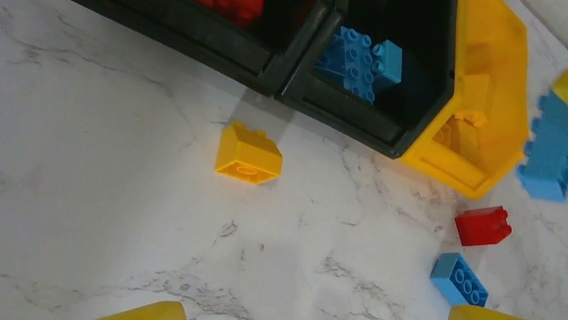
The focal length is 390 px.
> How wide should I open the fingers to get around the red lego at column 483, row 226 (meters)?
About 0.048 meters.
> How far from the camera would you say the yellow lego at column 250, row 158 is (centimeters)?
Roughly 22.9 centimeters from the viewpoint.
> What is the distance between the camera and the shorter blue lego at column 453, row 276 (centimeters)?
35.3 centimeters, roughly.
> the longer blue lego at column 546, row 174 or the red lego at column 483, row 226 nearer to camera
the longer blue lego
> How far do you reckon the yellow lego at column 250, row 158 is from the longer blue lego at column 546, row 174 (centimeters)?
I'd say 17.2 centimeters.
